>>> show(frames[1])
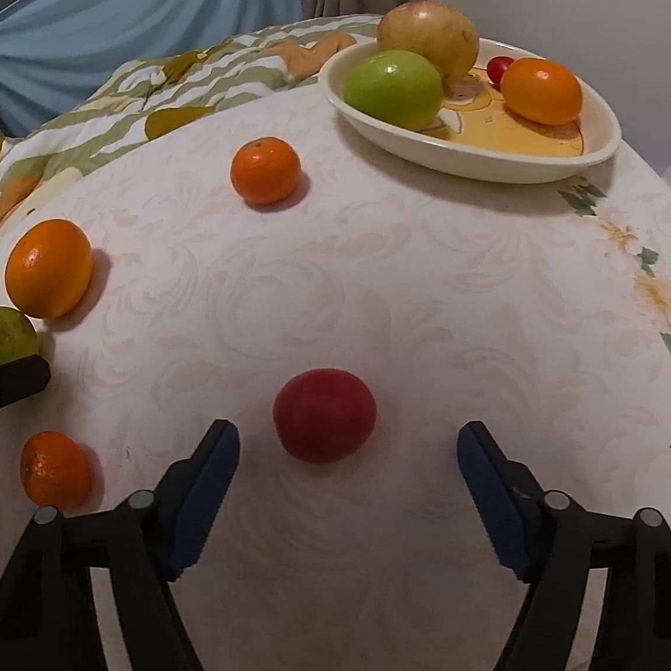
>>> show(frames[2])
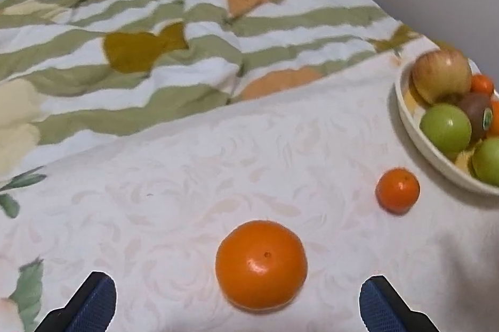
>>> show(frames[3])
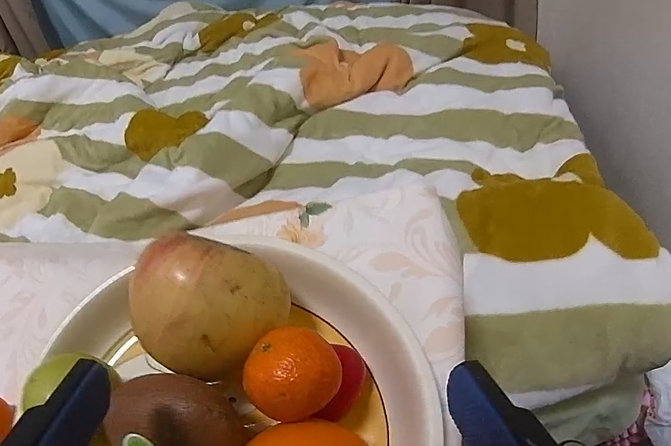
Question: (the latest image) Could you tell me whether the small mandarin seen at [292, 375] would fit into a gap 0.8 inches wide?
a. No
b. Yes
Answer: a

